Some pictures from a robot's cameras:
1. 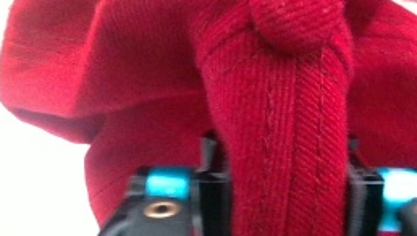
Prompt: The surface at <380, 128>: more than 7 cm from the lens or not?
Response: yes

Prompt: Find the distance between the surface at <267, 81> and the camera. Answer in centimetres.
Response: 9.0

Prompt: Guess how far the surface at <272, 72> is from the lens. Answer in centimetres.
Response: 9.0

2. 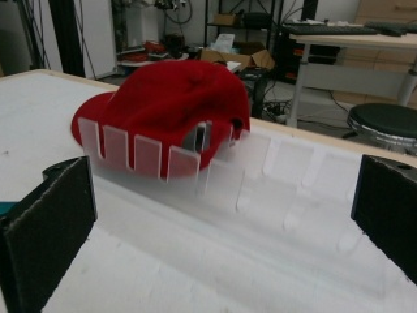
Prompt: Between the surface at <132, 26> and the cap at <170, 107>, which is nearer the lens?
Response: cap at <170, 107>

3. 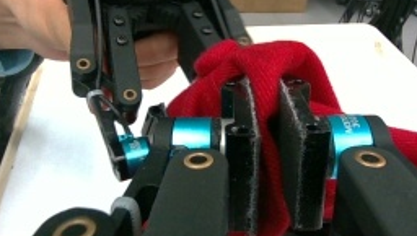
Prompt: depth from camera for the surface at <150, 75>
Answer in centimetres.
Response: 21.6

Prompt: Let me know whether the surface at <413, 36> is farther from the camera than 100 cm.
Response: yes

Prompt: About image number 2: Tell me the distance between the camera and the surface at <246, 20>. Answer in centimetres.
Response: 280.2

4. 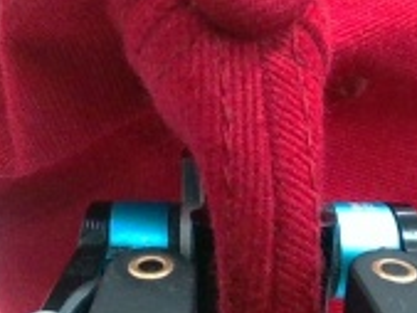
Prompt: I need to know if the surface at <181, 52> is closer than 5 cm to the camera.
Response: no

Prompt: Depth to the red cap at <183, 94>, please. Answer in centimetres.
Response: 7.7

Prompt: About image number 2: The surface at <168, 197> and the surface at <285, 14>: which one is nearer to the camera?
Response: surface at <168, 197>

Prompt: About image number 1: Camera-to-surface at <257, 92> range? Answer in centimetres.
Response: 9.0

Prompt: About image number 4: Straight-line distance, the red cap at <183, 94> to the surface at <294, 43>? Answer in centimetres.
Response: 1.8

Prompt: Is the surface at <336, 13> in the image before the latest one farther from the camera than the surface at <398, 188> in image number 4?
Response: yes

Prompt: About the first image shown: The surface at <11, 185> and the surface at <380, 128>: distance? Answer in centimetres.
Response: 31.4

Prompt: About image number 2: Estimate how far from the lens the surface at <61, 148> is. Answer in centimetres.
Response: 35.7

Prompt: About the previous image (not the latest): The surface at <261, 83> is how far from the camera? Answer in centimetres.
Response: 9.4

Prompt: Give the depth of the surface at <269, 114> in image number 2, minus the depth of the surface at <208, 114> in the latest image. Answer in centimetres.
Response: 208.9

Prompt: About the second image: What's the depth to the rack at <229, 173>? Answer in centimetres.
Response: 21.9

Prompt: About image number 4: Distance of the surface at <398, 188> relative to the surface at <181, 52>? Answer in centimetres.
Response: 7.6

